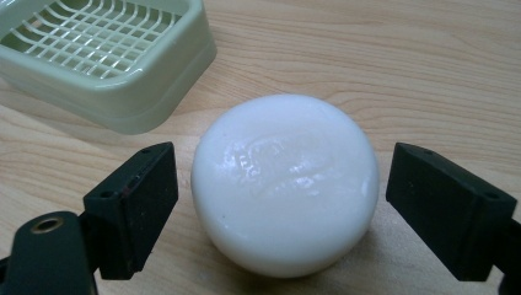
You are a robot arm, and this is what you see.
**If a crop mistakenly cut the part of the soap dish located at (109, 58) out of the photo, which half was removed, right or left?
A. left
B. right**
A. left

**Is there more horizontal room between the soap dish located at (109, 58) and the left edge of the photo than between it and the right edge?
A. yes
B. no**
B. no

